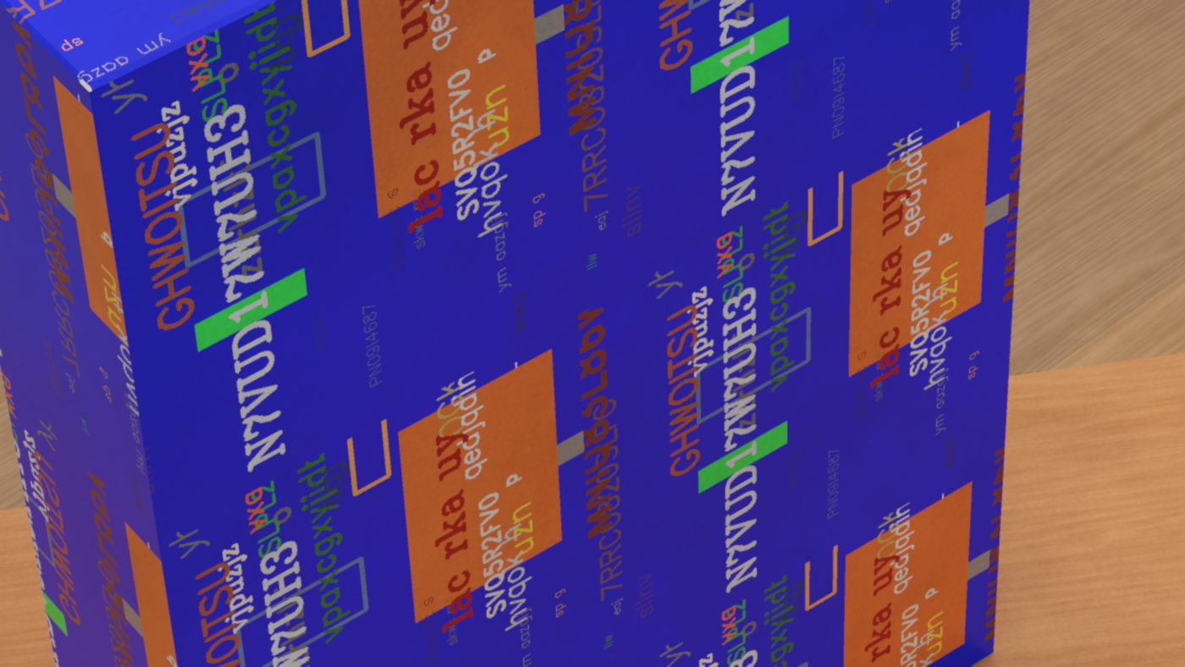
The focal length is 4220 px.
Work out how far pixel (937,106) is from the camera's viewpoint.
It's 76.8 centimeters away.

Work out how far pixel (1014,405) is from the camera's viewpoint.
It's 94.8 centimeters away.

Work out how far pixel (656,535) is from the camera's viewpoint.
It's 79.2 centimeters away.

Work out how far pixel (1011,369) is from the camera's viewpoint.
It's 233.6 centimeters away.

